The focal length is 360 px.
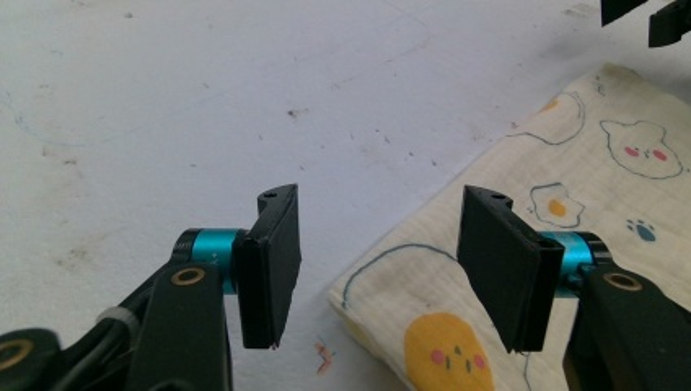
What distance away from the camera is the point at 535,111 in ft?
0.813

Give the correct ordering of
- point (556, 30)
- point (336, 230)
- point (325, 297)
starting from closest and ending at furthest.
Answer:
point (325, 297), point (336, 230), point (556, 30)

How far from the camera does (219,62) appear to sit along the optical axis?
0.769ft

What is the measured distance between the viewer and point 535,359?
14.2cm

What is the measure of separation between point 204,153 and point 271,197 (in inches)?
4.12

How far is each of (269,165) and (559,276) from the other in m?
0.144

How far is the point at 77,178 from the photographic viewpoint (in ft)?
0.544

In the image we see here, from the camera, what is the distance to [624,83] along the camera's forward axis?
276mm

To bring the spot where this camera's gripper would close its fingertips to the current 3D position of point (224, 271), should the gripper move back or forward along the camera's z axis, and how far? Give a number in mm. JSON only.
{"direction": "back", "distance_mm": 37}

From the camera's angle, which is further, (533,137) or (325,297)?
(533,137)

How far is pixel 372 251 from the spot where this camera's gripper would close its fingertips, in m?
0.048

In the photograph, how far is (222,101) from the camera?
0.211m

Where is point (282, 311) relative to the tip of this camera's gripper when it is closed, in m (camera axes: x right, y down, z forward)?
(-0.024, 0.020, -0.031)

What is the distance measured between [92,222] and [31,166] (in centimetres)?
4.8

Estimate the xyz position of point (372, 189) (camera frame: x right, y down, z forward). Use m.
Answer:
(0.014, -0.003, 0.185)

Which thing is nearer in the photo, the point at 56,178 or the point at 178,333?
the point at 178,333

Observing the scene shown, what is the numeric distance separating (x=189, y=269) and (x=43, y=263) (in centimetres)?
11.6

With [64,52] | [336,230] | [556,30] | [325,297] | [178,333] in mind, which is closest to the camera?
[178,333]

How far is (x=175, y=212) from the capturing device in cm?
16.1

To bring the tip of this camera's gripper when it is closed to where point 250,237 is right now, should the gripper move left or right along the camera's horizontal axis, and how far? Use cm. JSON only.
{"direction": "left", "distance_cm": 3.0}

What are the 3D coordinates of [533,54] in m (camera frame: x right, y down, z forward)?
(0.160, -0.120, 0.299)

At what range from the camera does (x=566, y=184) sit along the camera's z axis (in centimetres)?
20.6

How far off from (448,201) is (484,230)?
9.5 cm

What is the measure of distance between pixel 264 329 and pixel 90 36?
259mm

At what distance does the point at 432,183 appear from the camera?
7.60 inches

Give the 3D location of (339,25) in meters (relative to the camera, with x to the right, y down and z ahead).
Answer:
(-0.005, -0.138, 0.285)

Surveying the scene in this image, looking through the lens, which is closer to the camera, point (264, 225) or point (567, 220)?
point (264, 225)
